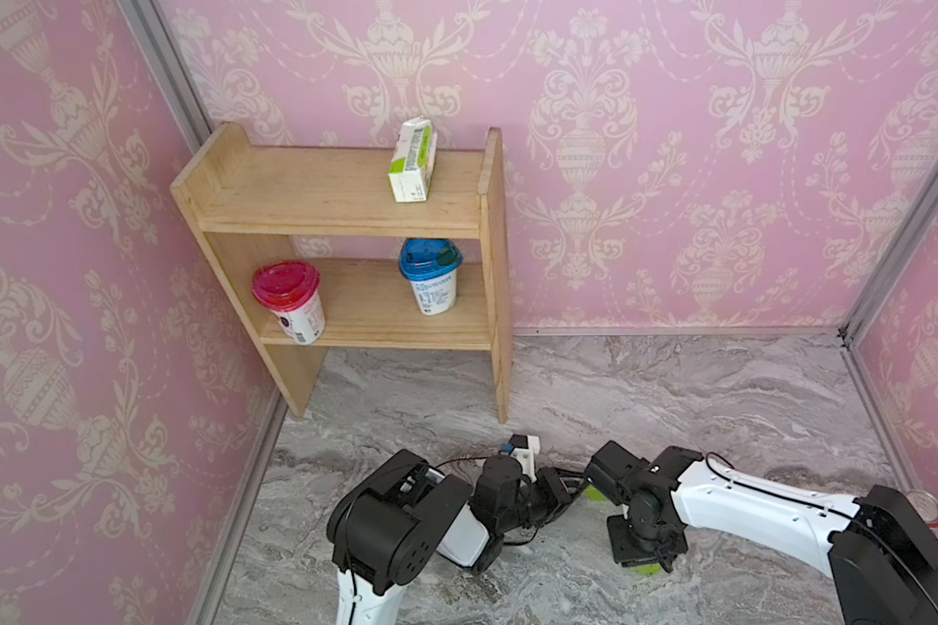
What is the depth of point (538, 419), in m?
1.090
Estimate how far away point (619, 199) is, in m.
1.022
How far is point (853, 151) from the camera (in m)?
0.949
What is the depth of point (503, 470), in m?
0.817
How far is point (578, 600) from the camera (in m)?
0.878
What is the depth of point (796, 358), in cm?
118.8
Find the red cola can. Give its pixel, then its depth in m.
(928, 508), 0.845 m
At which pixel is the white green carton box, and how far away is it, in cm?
(409, 168), 76.5 cm
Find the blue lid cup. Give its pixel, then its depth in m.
(430, 264), 0.889 m
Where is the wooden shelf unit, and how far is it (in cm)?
(313, 249), 110.6 cm
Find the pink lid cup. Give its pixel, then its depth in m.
(290, 288), 0.842 m
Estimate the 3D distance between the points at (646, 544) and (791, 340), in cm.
67.6
